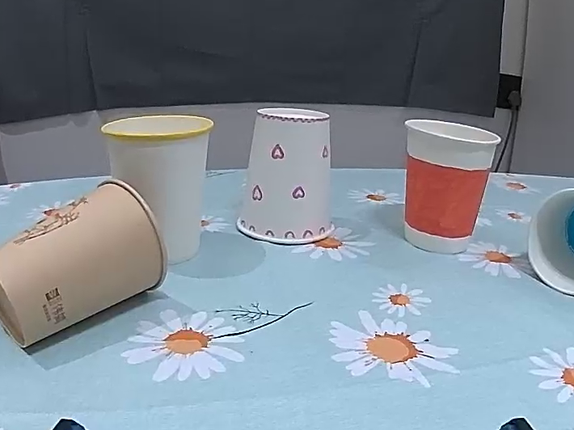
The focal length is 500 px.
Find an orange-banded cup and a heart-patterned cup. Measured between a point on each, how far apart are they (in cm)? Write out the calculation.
Orange-banded cup: at (450, 157), depth ≈ 32.3 cm
Heart-patterned cup: at (289, 174), depth ≈ 34.6 cm
Offset in the image plane ≈ 11.2 cm
Depth offset = 34.6 − 32.3 = 2.3 cm
Straight-line distance = √(offset in the image plane² + depth offset²) = √(11.2² + 2.3²) = 11.4 cm
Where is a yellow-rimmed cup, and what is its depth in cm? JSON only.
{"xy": [158, 153], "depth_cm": 28.0}
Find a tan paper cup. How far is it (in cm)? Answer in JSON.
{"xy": [99, 251], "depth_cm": 23.6}
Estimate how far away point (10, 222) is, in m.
0.39
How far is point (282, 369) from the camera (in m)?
0.23
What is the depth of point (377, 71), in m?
1.02
